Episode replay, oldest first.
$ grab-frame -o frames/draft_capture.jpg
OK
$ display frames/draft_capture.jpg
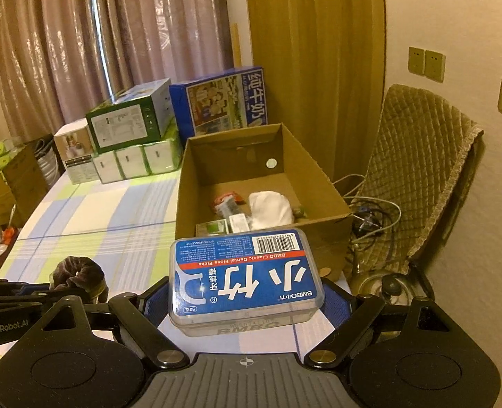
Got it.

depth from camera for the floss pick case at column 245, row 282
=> Around 122 mm.
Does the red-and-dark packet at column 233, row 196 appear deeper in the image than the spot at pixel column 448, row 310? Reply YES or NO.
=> NO.
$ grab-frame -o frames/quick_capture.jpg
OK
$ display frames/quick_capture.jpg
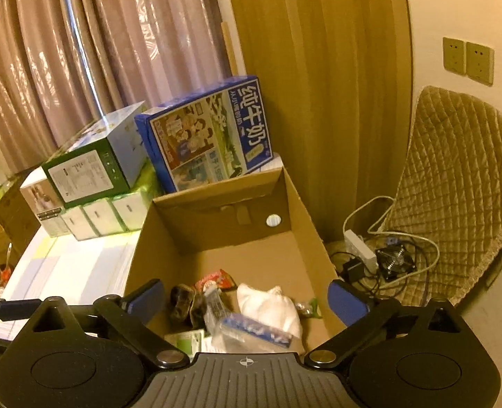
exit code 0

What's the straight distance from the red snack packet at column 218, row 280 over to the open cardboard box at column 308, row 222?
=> Around 172 mm.
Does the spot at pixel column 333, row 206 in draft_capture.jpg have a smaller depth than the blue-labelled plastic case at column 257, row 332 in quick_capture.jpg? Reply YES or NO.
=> NO.
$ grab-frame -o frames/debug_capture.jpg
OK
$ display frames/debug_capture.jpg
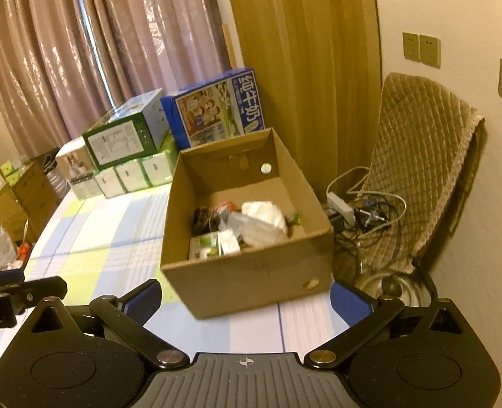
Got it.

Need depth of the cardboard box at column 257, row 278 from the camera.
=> Around 326 mm.
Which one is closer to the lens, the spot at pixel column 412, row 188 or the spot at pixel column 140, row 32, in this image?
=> The spot at pixel column 412, row 188.
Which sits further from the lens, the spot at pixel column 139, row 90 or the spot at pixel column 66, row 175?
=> The spot at pixel column 139, row 90.
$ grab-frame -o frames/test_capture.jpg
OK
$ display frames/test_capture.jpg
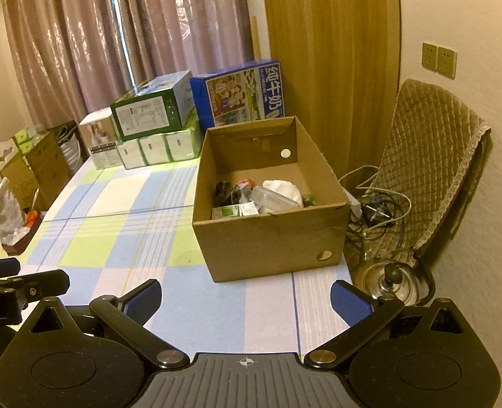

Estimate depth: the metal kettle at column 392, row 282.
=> Around 483 mm.
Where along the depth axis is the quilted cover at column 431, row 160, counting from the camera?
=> Around 653 mm.
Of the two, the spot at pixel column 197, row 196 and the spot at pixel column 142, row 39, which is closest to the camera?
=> The spot at pixel column 197, row 196.
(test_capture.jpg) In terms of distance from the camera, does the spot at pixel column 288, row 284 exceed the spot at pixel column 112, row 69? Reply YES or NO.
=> NO.
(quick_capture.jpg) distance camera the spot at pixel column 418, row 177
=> Around 641 mm.
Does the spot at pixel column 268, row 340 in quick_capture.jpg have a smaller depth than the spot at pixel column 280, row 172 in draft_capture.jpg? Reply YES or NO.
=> YES.
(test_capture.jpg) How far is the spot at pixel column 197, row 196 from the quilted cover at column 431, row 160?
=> Around 697 mm.
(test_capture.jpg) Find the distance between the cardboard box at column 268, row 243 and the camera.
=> Around 365 mm.
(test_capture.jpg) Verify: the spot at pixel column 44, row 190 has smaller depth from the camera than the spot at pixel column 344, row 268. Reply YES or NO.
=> NO.
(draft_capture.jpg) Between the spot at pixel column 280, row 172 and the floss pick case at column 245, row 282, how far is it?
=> Around 537 mm.
